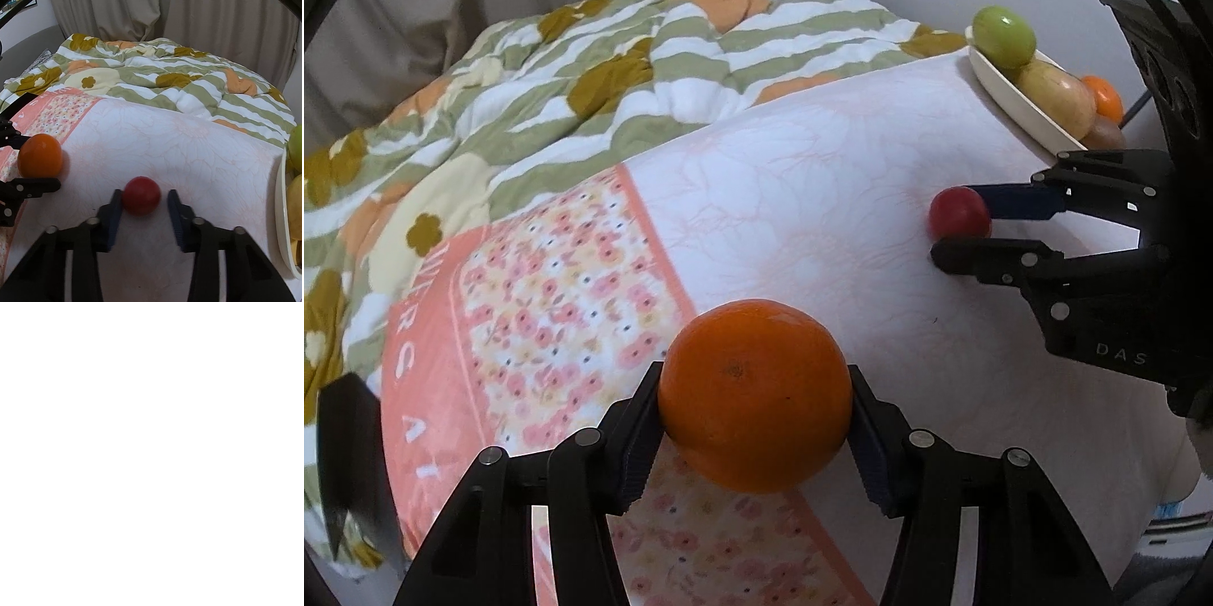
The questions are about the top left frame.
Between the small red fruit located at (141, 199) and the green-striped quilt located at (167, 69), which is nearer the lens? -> small red fruit
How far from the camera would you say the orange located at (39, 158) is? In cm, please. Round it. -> 11
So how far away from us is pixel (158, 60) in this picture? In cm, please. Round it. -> 70
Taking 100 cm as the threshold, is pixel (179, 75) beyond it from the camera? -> No
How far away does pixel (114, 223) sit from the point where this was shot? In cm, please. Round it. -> 8
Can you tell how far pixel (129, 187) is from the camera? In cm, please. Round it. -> 11
